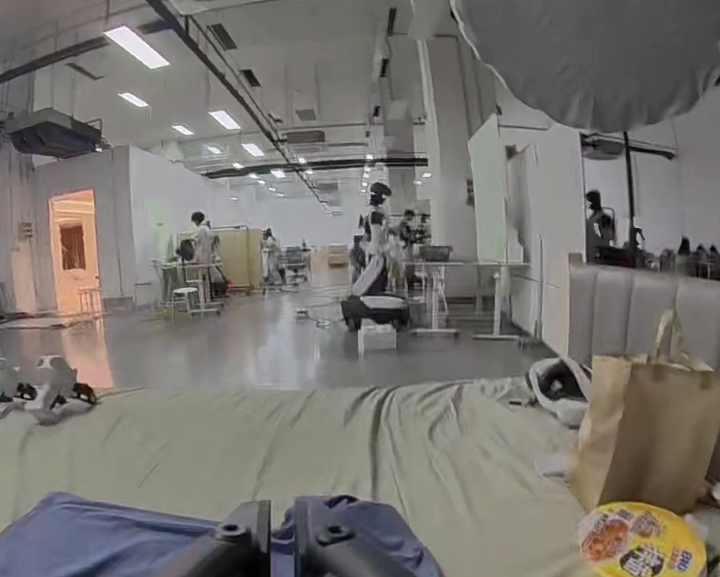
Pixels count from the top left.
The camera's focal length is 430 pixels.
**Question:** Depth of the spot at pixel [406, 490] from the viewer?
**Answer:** 2.3 feet, roughly.

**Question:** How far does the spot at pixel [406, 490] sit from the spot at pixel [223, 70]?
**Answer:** Around 23.6 feet.

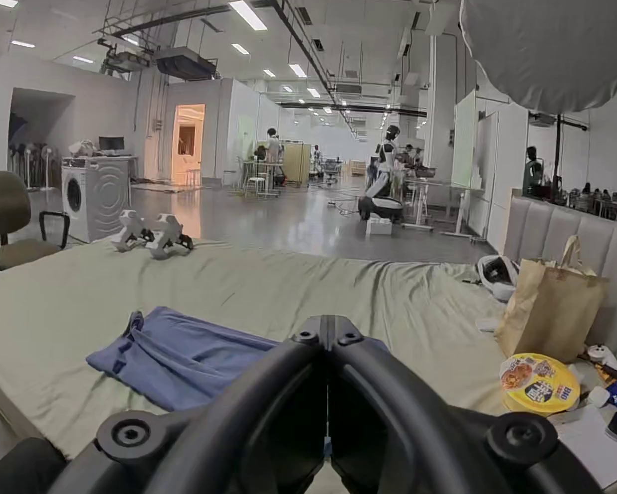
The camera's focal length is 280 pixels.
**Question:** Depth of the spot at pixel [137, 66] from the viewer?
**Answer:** 18.8 feet, roughly.

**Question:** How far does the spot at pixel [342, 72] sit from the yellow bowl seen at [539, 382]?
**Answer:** Around 27.5 feet.

